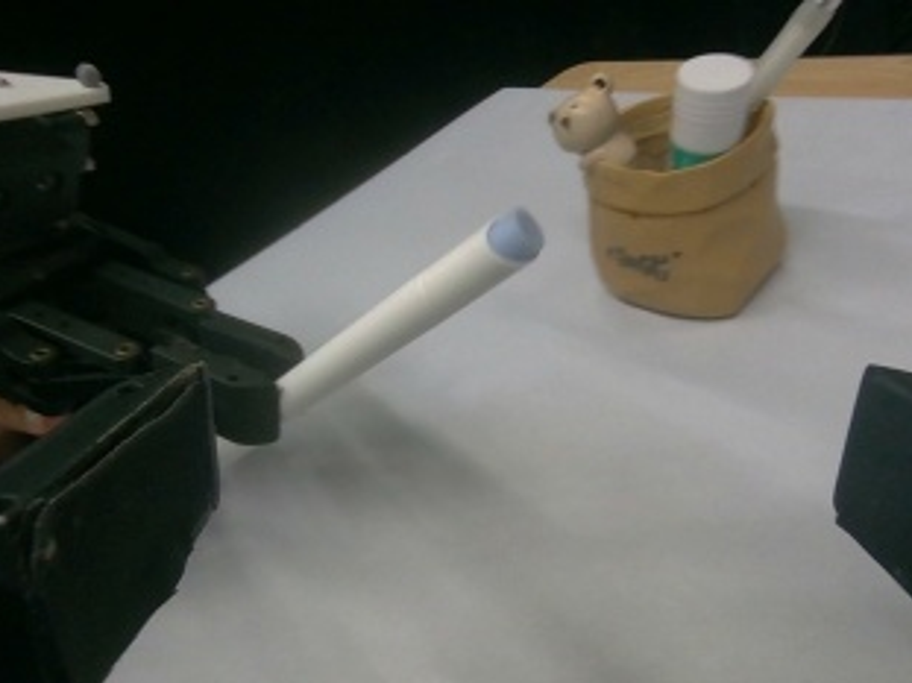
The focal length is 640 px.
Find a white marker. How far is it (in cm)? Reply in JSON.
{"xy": [499, 247], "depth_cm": 13.9}
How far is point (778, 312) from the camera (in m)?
0.271
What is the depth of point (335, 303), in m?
0.423
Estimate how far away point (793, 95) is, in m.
0.445
